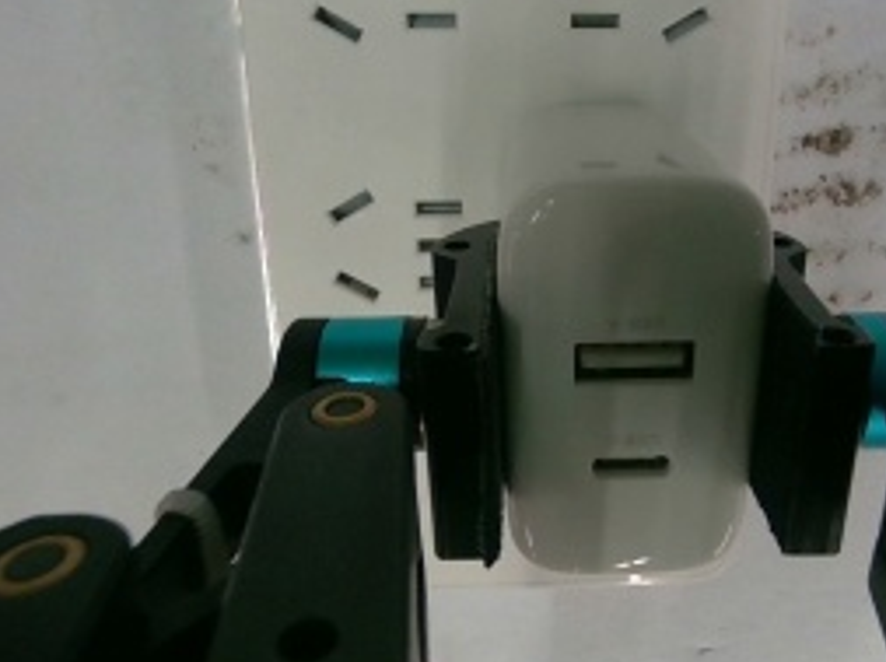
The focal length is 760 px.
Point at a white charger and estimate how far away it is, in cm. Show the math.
Position in the image: (635, 239)
Opposite edges: (506, 343), (758, 343)
Apparent size = 758 − 506 = 252 px
Physical size ≈ 3.1 cm
Depth = focal length × physical size ÷ apparent size = 760 × 3.1 ÷ 252 = 9.3 cm
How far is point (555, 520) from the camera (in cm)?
9.8
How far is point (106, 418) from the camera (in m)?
0.159
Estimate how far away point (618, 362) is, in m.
0.093
